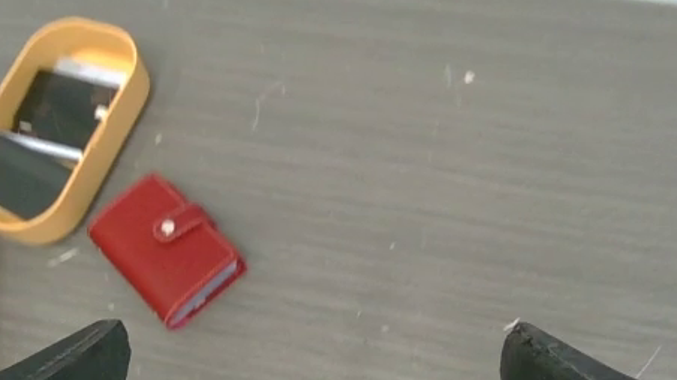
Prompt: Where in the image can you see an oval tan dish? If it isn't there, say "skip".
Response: (33, 229)

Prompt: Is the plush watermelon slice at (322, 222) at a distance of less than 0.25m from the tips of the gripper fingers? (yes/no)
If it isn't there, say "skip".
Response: skip

